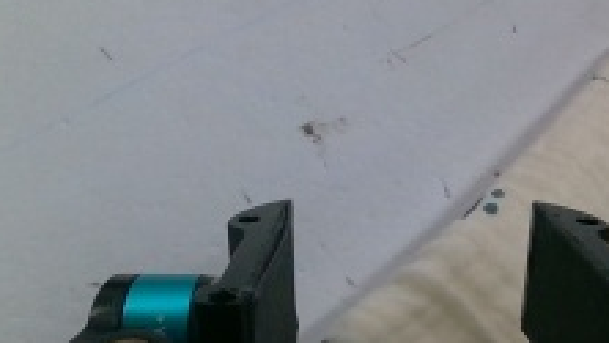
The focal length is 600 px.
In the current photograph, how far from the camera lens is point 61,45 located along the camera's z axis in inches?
6.51

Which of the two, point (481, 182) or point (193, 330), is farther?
point (481, 182)

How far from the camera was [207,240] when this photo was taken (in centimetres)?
13.8

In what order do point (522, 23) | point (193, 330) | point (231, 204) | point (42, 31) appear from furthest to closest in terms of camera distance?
point (522, 23)
point (42, 31)
point (231, 204)
point (193, 330)

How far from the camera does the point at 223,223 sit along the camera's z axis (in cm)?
14.1

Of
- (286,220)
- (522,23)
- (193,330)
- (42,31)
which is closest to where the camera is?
(193,330)

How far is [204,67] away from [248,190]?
0.041 m

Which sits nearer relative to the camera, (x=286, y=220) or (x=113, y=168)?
(x=286, y=220)

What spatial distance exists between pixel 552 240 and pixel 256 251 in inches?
1.77

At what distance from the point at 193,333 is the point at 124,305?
1.1 cm

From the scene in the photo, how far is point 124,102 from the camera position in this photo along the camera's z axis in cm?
15.7

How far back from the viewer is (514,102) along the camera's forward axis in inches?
7.06

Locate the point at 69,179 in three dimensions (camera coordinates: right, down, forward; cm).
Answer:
(-5.4, 0.2, 14.2)

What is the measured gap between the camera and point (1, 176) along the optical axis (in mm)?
140

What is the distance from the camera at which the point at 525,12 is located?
0.677 ft

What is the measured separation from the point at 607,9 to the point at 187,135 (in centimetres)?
16.1

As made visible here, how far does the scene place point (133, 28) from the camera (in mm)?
173

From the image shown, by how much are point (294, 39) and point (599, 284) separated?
0.414 feet

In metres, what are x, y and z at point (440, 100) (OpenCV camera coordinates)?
(0.040, -0.021, 0.175)

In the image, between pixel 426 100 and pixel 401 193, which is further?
pixel 426 100

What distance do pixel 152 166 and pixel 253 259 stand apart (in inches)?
2.85

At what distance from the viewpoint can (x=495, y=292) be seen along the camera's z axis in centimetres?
11.6

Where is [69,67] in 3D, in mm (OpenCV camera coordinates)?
(-60, -26, 162)
